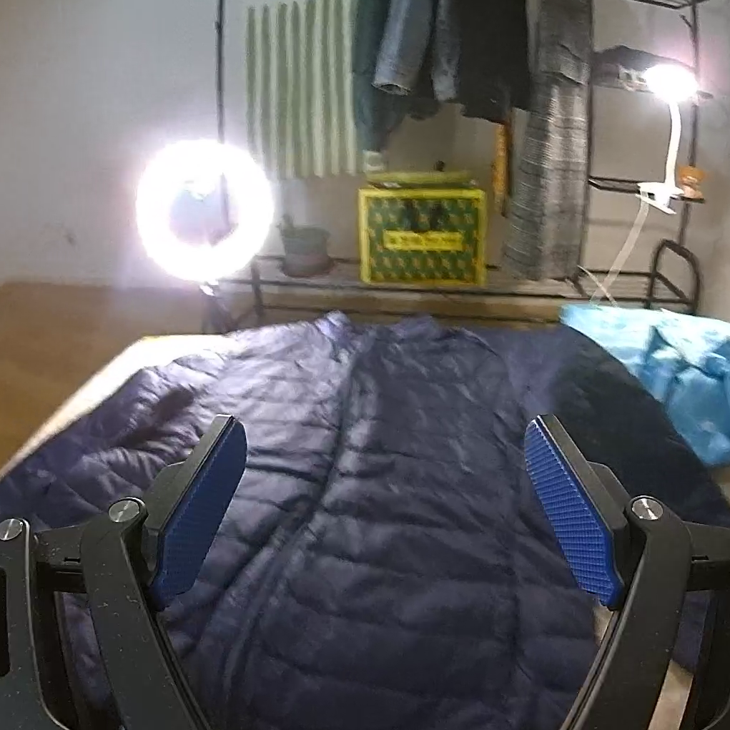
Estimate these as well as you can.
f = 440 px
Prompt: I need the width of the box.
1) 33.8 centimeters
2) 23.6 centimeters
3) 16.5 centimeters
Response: 1

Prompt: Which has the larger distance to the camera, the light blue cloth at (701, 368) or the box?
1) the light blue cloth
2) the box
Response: 2

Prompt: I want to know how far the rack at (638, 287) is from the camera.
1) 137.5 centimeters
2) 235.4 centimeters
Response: 1

